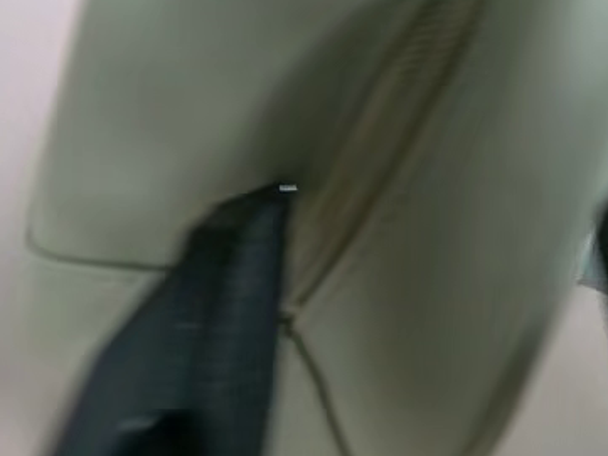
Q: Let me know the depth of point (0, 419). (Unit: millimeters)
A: 159 mm.
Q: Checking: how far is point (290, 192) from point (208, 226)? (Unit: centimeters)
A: It's about 1.7 cm.
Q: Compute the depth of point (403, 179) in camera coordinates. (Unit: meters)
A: Somewhere near 0.093 m.
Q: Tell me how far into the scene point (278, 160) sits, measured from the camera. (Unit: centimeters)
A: Maybe 9.6 cm.
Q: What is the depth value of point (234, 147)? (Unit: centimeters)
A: Maybe 9.4 cm.
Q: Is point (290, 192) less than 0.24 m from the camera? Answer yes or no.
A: Yes.
